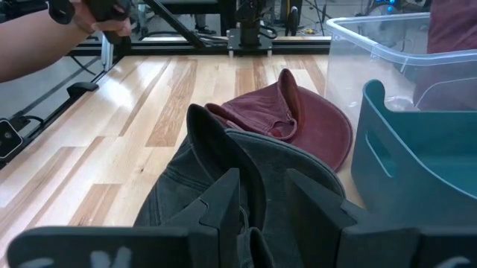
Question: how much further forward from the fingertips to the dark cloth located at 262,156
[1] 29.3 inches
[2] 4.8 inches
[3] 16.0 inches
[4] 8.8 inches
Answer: 2

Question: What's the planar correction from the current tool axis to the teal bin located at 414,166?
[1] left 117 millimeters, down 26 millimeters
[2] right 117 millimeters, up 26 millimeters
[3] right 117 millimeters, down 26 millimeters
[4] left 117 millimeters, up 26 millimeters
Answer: 3

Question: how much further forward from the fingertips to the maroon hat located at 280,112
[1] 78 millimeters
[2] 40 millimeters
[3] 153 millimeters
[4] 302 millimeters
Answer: 4

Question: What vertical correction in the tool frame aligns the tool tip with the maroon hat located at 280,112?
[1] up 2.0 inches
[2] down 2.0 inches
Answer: 2

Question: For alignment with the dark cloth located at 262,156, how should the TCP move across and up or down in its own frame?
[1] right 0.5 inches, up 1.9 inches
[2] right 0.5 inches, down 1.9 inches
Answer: 2

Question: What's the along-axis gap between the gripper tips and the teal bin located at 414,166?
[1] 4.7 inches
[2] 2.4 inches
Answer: 2

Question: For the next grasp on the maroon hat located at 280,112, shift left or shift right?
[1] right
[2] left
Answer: 1

